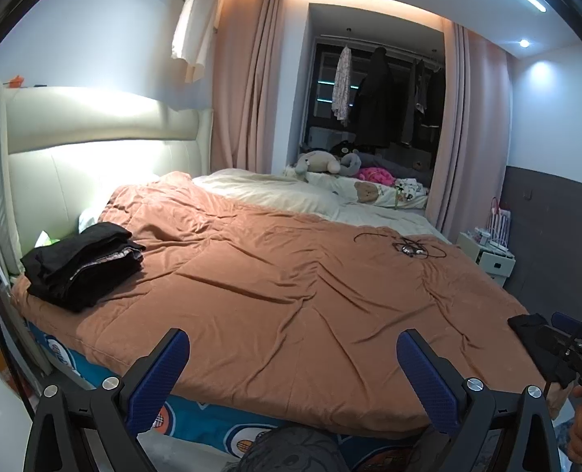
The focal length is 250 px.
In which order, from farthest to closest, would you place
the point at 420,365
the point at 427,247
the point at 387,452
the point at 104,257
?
the point at 427,247
the point at 104,257
the point at 387,452
the point at 420,365

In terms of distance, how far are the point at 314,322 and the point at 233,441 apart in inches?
12.27

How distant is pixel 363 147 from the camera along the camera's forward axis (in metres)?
2.290

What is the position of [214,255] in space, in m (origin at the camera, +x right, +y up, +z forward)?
(-0.238, -0.058, 0.754)

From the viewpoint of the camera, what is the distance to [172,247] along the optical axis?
0.763 m

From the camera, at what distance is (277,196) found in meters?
1.358

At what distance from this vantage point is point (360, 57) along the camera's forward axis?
1.997m

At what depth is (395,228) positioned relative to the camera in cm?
134.8

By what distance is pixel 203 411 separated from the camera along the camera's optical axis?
37.0 centimetres

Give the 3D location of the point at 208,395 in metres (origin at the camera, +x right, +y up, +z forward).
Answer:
(-0.130, -0.248, 0.318)

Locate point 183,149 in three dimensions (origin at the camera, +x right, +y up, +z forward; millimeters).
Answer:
(-765, 628, 1604)

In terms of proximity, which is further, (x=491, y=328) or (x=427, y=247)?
(x=427, y=247)

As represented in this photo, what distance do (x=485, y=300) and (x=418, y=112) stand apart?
1.896 meters

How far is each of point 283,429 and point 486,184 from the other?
7.057ft

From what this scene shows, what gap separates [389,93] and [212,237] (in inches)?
80.01

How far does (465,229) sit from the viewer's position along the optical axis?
5.488ft

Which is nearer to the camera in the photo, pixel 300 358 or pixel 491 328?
pixel 300 358

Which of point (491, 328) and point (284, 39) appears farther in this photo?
point (284, 39)

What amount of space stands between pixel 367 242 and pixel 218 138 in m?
1.532

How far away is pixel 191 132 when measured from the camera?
1665mm

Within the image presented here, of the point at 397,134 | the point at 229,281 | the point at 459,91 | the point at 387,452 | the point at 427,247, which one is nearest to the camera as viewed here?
the point at 387,452

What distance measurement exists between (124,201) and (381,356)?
3.097ft

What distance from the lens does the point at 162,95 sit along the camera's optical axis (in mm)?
1259
